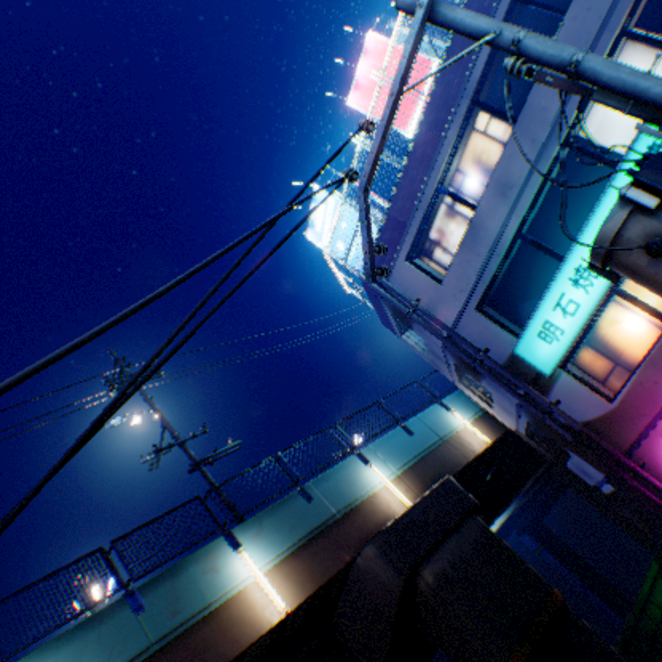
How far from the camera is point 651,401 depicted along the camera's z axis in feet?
41.7

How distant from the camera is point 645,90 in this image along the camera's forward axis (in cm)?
344

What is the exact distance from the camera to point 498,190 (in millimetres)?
14191

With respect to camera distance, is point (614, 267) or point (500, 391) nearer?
point (614, 267)

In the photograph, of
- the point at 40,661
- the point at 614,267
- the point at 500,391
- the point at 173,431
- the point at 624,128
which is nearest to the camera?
the point at 614,267

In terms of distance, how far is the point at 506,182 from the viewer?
45.8ft

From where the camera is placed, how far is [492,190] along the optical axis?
14.3 m

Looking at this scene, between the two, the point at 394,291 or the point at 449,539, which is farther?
the point at 394,291

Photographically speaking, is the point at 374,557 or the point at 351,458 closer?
the point at 374,557

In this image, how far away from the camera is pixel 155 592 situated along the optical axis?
12.4m

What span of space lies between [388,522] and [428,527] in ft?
3.97

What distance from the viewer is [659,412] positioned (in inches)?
498

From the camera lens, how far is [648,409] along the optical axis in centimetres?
1282

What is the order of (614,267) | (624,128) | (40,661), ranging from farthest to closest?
(624,128)
(40,661)
(614,267)

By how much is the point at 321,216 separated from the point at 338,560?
13229 millimetres

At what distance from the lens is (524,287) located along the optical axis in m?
15.1

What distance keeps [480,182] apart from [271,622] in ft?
42.9

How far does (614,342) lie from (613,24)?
799 cm

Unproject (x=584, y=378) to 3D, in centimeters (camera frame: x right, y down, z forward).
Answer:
(727, 134, 1426)

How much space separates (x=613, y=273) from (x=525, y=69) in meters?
1.75

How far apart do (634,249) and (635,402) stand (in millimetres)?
11382

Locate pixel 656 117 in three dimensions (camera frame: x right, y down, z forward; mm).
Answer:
(2454, -1611, 3582)

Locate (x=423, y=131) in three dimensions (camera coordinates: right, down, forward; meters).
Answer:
(2.93, -6.29, 15.47)
